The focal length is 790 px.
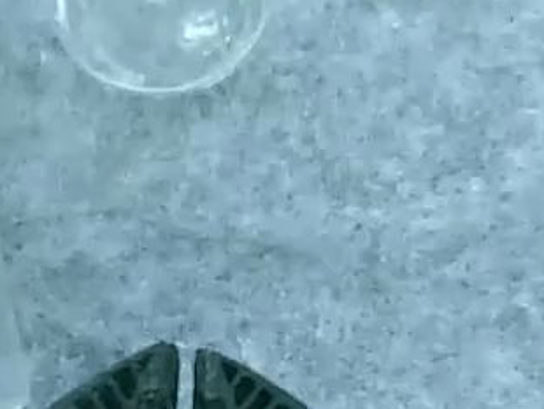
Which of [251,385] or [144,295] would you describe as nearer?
[251,385]

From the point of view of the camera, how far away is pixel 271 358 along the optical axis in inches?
5.35

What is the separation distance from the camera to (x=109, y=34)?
0.145 metres

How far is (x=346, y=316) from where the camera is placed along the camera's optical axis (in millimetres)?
138

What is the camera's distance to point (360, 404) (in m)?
0.136

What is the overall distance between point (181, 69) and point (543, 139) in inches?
2.60

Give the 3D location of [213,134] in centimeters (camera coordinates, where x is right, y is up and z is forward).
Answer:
(-1.1, 1.3, 14.2)

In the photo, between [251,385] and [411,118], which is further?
[411,118]

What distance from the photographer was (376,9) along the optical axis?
0.482ft

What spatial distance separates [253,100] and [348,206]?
0.084 feet

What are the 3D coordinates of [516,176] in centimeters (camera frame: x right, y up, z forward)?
(4.3, 0.5, 14.2)

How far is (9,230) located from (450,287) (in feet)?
0.256

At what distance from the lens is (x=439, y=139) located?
143 millimetres

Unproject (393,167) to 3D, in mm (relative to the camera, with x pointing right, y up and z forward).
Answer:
(22, 7, 142)

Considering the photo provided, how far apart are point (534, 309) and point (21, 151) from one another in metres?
0.094

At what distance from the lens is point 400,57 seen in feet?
0.477

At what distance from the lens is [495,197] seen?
14.2cm

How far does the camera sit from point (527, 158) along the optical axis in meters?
0.143

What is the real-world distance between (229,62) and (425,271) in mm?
51

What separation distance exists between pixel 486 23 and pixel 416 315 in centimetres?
5.5
